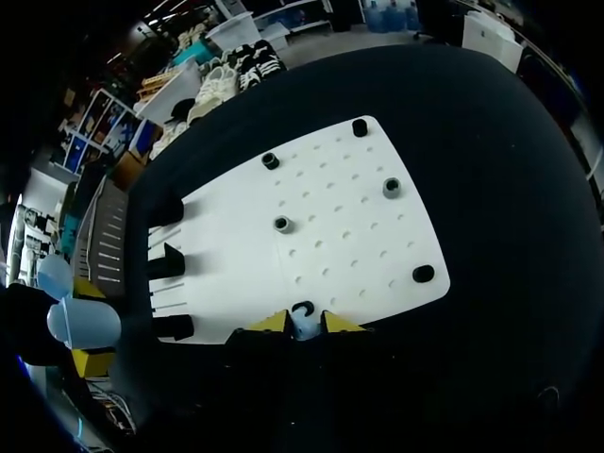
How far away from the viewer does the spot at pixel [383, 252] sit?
About 12.2cm
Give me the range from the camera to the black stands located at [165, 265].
About 14.9cm
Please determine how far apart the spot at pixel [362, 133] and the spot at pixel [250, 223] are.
About 11.8cm
